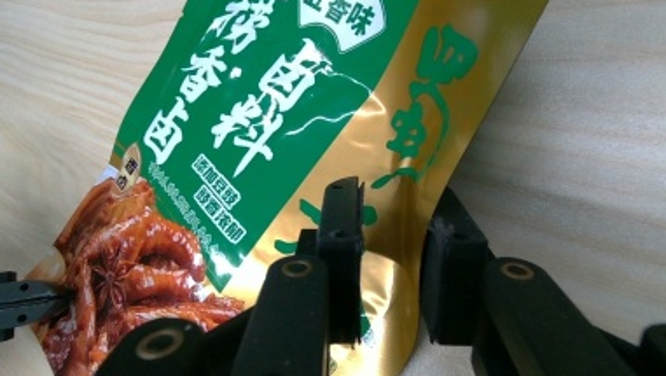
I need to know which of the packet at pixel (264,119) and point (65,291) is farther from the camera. point (65,291)
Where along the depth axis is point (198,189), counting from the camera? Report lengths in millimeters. approx. 139 mm
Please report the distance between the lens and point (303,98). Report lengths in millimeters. approx. 124 mm
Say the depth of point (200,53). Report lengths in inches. approx. 5.9 in
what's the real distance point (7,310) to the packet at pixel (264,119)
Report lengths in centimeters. approx. 13.6 cm
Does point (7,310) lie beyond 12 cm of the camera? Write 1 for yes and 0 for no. 1
